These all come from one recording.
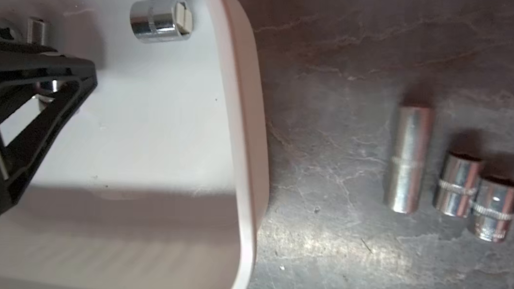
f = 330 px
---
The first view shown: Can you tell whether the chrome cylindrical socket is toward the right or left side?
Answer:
Right.
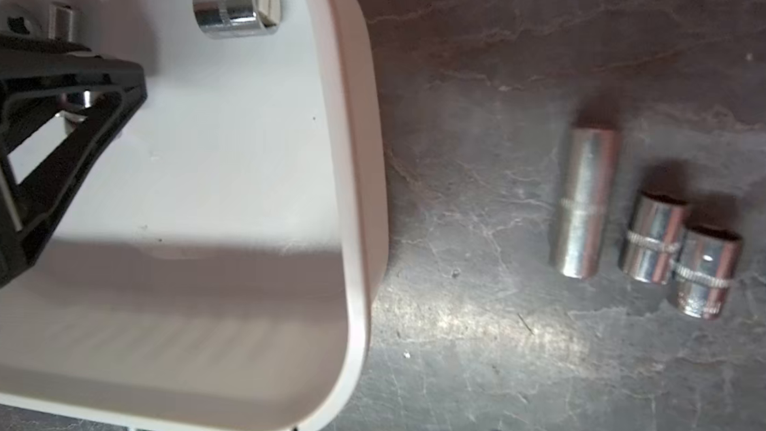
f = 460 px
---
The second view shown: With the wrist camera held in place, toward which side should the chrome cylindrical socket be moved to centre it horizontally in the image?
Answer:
Left.
